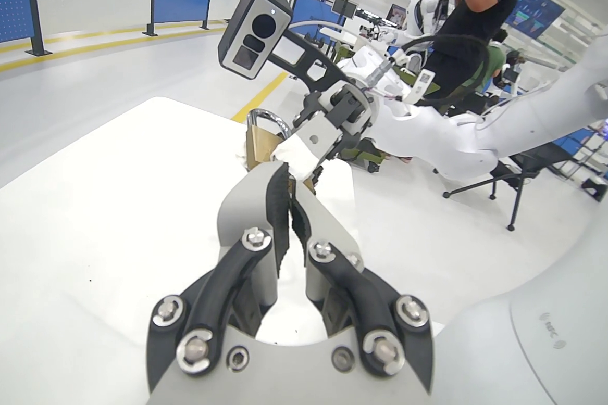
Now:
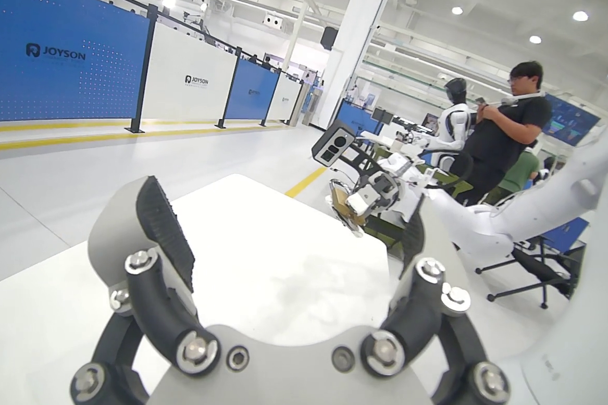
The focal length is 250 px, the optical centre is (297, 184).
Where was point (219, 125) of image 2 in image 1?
[149, 32]
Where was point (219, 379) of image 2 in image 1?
on the gripper
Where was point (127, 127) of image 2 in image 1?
[29, 50]
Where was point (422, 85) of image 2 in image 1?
out of view
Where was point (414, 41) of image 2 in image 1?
out of view
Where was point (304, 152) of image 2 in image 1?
hidden
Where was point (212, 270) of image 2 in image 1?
[122, 243]
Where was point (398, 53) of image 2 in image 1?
out of view
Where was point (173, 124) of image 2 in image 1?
[88, 37]
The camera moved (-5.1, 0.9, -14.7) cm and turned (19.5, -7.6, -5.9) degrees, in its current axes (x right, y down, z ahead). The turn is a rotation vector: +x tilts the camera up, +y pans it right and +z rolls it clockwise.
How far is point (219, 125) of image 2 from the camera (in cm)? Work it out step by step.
In image 1: (149, 32)
Lens distortion: too large to triangulate
Depth ≈ 367.3 cm
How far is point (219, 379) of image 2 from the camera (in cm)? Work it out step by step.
In image 1: it moves with the camera, so can't triangulate
Depth ≈ 5.2 cm
